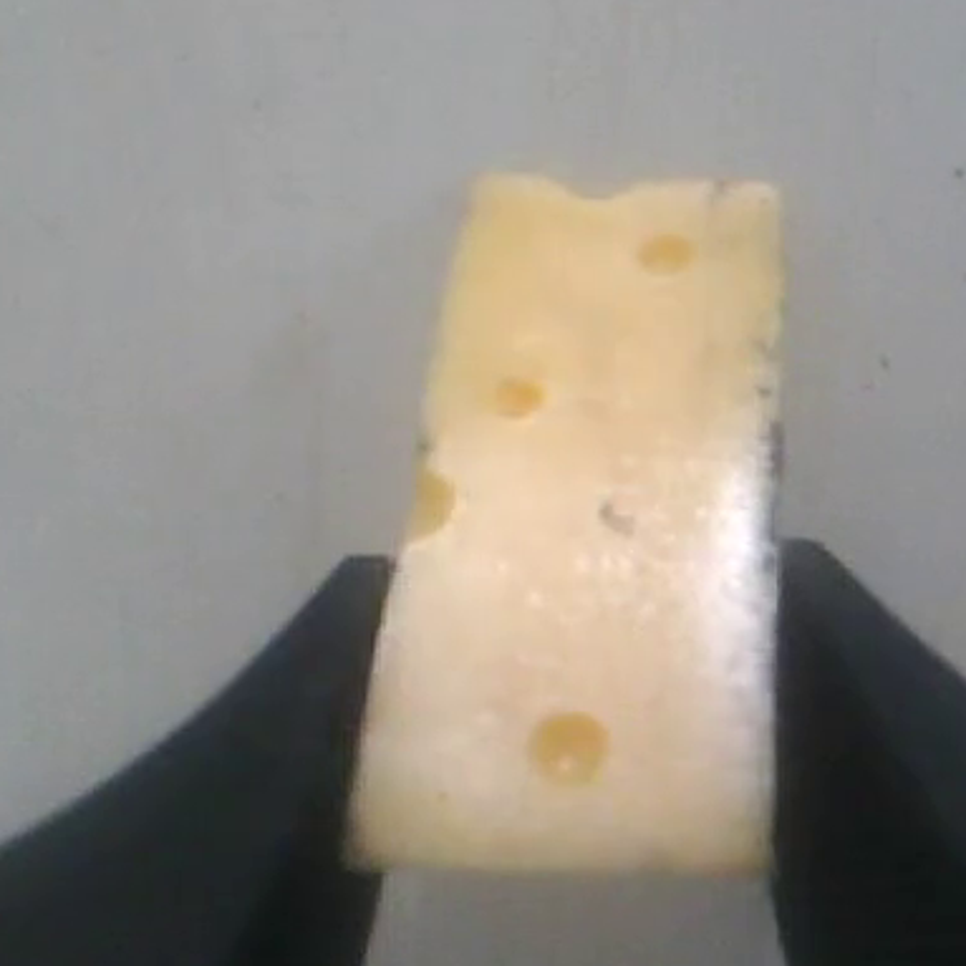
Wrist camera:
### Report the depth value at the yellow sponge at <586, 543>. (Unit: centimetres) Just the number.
10.8

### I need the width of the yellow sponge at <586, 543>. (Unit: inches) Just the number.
1.3

